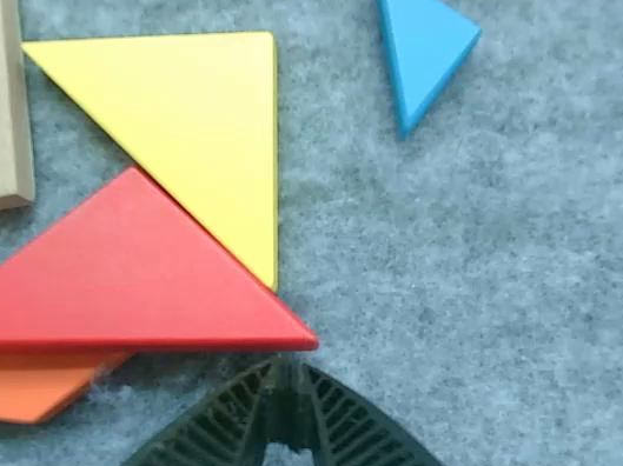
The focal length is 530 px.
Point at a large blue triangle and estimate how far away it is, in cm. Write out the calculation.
Location: (430, 38)
Opposite edges: (389, 63), (470, 49)
Size in pixels = √((470 - 389)² + (63 - 49)²) = 82 px
Actual size ≈ 2.1 cm
Distance = focal length × actual size / size in pixels = 530 × 2.1 / 82 = 13.6 cm
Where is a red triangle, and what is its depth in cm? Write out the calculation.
Location: (126, 273)
Opposite edges: (124, 172), (126, 348)
Size in pixels = √((126 - 124)² + (348 - 172)²) = 176 px
Actual size ≈ 4.5 cm
Distance = focal length × actual size / size in pixels = 530 × 4.5 / 176 = 13.6 cm
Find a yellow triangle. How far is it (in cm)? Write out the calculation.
Location: (186, 102)
Opposite edges: (146, 170), (274, 38)
Size in pixels = √((274 - 146)² + (170 - 38)²) = 184 px
Actual size ≈ 4.7 cm
Distance = focal length × actual size / size in pixels = 530 × 4.7 / 184 = 13.5 cm
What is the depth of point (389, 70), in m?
0.144
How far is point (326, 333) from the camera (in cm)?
13.5
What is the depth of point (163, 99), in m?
0.137
